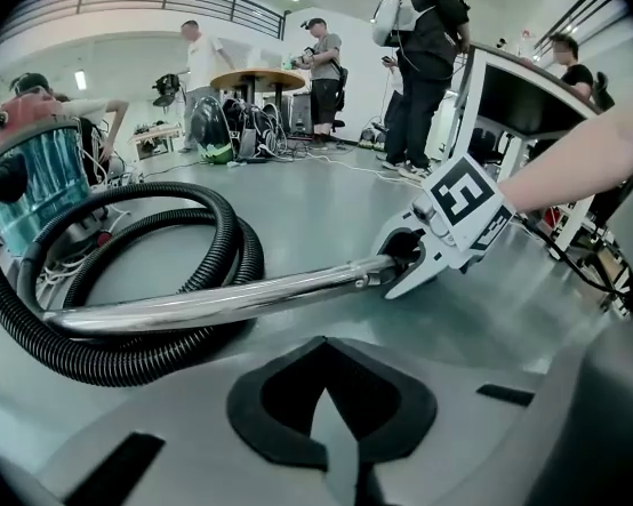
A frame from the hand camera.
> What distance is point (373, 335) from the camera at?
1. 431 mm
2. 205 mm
2.
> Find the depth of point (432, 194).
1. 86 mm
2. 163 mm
2.
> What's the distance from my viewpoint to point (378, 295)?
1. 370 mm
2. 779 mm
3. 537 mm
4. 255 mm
4.
